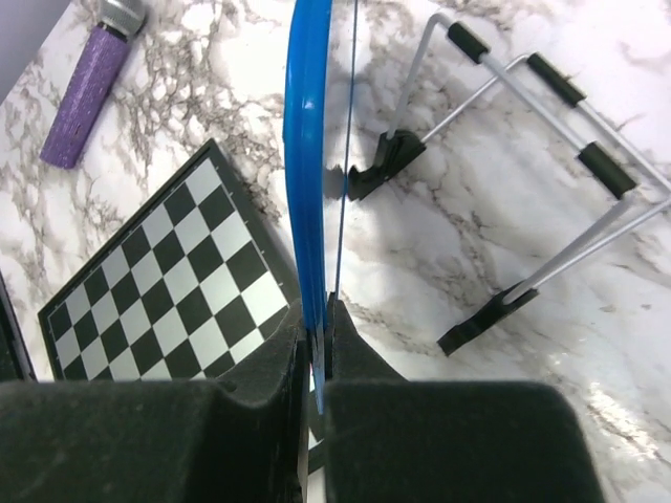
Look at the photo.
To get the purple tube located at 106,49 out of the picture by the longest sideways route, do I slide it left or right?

Right.

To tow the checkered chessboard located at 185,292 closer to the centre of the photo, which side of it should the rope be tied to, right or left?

Right.

